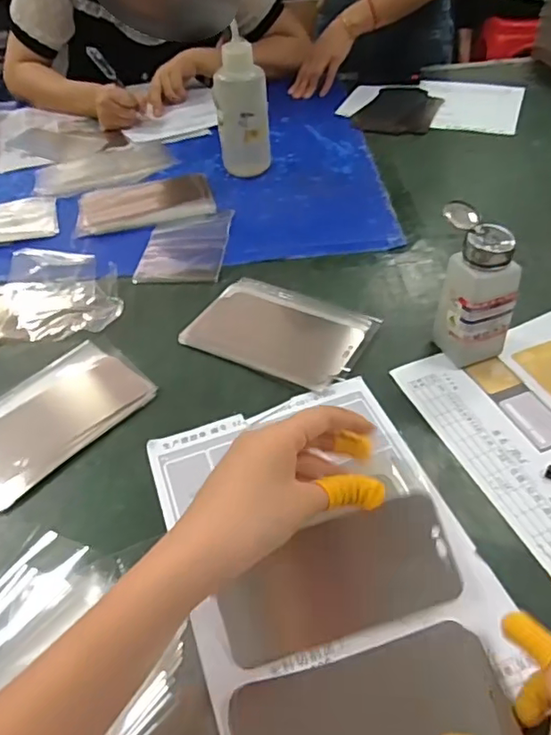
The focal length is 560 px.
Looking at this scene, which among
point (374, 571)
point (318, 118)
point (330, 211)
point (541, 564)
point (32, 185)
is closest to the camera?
point (541, 564)

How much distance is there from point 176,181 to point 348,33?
0.457 m

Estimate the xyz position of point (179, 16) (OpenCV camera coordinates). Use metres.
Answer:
(-0.160, -0.586, 0.938)

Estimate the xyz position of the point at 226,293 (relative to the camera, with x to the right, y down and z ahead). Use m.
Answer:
(-0.056, -0.083, 0.633)

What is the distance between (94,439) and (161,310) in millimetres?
175

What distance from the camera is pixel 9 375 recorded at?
570 millimetres

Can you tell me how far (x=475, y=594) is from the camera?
0.395 meters

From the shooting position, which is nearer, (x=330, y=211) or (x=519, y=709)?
(x=519, y=709)

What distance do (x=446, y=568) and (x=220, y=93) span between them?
670mm

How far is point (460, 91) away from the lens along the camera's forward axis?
0.992m

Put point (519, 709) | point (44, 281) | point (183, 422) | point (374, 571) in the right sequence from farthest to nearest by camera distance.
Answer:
point (44, 281), point (374, 571), point (183, 422), point (519, 709)

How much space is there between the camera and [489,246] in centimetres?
47.1

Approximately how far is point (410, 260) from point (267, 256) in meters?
0.171

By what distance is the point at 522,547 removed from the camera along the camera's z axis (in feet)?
1.361

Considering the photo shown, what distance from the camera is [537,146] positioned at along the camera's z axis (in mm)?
850

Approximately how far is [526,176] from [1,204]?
29.34 inches

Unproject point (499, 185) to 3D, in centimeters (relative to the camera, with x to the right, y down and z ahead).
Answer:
(31.1, -25.3, 77.8)

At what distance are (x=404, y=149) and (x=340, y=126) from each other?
0.442 ft

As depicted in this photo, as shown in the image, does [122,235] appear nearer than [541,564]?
No

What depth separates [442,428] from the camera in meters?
0.493

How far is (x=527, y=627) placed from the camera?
0.329m

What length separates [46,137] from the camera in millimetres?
1244
